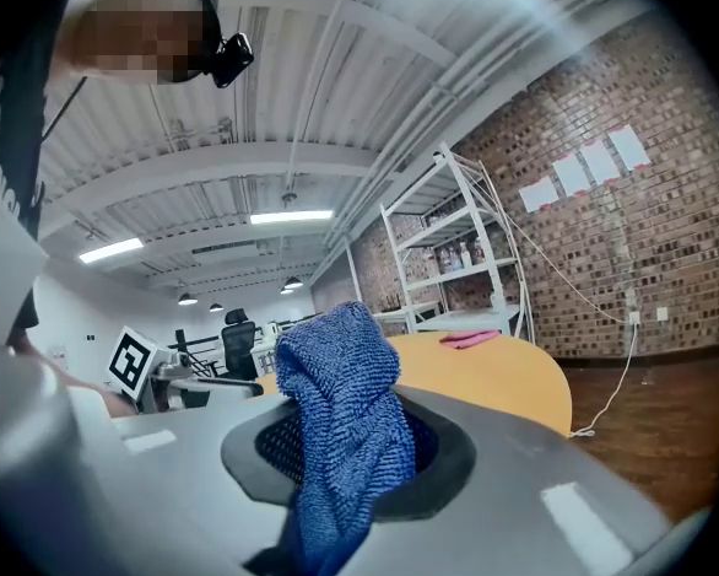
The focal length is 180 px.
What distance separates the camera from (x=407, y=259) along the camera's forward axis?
8.784 ft

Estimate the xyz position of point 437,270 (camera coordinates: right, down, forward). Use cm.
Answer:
(78.9, -17.6, 179.2)

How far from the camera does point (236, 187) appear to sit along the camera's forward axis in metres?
2.168

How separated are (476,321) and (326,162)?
2256mm

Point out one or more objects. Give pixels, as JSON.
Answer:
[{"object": "cloth", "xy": [335, 375]}]

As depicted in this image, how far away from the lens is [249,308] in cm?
451.1

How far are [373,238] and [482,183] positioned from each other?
6.901ft

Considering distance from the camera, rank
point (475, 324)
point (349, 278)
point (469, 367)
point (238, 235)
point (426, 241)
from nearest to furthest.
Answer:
point (469, 367), point (475, 324), point (426, 241), point (238, 235), point (349, 278)

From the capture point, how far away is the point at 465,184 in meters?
1.110

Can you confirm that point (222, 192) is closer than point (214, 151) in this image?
No

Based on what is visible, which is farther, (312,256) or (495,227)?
(312,256)

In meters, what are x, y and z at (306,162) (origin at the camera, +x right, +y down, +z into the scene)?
(-0.596, -1.425, 1.820)

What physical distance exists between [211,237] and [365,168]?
297.6cm

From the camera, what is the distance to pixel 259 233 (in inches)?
126.30

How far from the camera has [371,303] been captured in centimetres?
381.6

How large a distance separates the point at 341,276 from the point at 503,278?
381.4 centimetres

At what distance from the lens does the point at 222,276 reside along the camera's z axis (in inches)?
169.25

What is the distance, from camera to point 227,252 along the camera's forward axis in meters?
3.329
